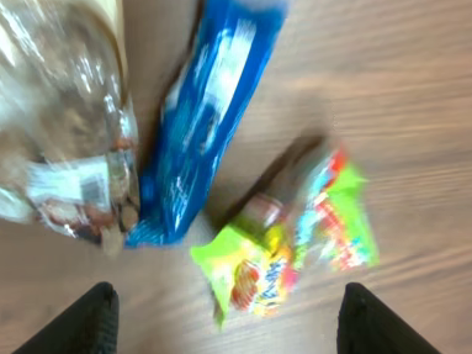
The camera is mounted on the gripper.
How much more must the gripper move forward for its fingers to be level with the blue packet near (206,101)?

It's 16.4 centimeters.

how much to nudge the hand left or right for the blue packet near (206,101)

Maybe 1.0 centimeters to the left.

